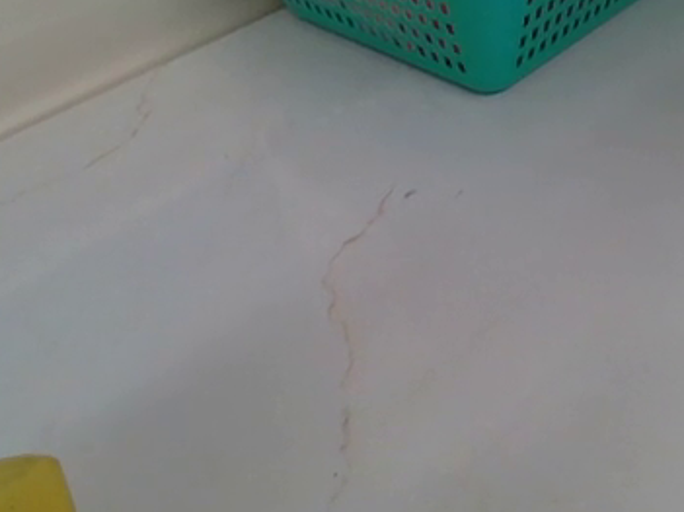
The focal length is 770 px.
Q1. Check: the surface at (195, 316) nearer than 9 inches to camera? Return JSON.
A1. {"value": false}

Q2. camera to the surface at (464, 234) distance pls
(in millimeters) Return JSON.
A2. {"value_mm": 348}

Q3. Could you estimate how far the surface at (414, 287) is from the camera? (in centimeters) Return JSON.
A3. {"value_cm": 33}

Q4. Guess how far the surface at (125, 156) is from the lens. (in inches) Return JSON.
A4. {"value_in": 17}

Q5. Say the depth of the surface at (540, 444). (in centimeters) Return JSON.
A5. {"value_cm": 27}

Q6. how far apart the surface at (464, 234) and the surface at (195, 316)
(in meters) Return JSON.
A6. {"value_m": 0.12}

